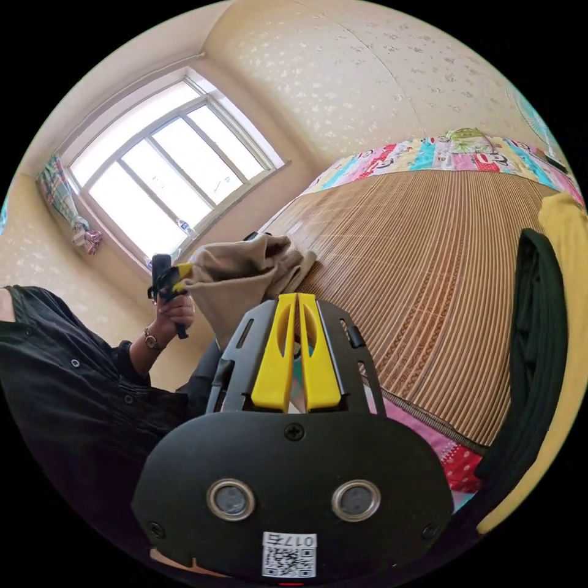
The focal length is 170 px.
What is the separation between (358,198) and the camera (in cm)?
74.2

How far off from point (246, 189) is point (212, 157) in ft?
2.32

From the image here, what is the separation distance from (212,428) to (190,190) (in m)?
2.41

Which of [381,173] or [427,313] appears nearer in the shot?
[427,313]

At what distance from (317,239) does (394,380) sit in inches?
24.28

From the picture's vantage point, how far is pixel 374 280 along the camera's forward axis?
40.5 cm

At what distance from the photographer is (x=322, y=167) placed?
194.7 cm

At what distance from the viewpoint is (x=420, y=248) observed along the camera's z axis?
371 mm

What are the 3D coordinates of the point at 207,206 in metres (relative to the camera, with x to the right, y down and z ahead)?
(-1.054, -1.146, 1.779)

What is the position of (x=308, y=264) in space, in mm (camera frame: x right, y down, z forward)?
(50, -116, 558)

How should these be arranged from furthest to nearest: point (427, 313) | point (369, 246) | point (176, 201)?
point (176, 201)
point (369, 246)
point (427, 313)

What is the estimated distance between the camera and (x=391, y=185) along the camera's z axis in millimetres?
647

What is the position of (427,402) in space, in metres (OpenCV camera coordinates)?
(0.212, 0.162, 0.190)

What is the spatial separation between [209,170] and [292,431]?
254.8 centimetres

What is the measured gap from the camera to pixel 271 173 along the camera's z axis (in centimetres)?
185.3

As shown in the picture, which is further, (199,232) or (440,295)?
(199,232)

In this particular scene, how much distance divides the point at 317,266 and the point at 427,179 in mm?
679

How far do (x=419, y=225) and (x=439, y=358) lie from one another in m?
0.41

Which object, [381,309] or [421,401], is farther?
[381,309]

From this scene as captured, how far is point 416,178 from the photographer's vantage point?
56.6 centimetres

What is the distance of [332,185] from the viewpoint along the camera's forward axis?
113.7 cm

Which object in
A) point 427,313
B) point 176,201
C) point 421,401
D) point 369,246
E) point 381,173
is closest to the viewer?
point 421,401

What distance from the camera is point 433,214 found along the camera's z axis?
40.0cm
